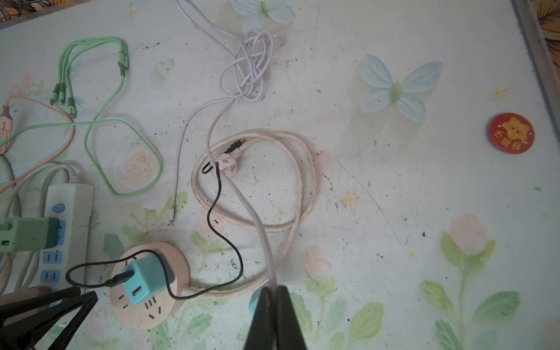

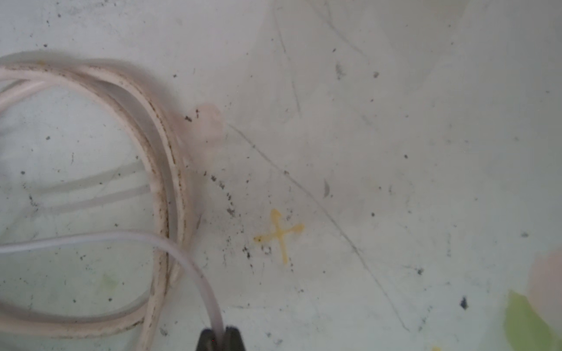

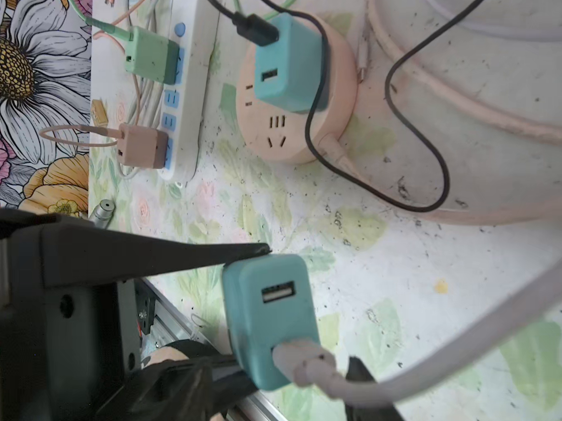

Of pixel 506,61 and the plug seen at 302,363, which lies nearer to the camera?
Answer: the plug seen at 302,363
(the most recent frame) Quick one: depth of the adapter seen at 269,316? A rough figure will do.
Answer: 9 centimetres
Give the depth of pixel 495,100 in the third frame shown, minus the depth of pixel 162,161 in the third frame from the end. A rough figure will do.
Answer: -16 centimetres
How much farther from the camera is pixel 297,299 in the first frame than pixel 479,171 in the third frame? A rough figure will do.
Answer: 10 centimetres
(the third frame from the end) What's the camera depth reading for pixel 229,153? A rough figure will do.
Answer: 28 centimetres
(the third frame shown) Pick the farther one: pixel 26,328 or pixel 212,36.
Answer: pixel 212,36
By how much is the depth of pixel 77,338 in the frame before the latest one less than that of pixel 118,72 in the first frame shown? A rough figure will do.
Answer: 21 centimetres
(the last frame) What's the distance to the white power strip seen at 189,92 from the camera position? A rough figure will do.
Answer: 30 centimetres
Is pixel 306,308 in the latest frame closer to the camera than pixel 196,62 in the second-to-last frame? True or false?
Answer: true
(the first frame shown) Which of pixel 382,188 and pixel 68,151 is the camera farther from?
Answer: pixel 68,151
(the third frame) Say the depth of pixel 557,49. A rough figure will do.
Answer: 14 centimetres
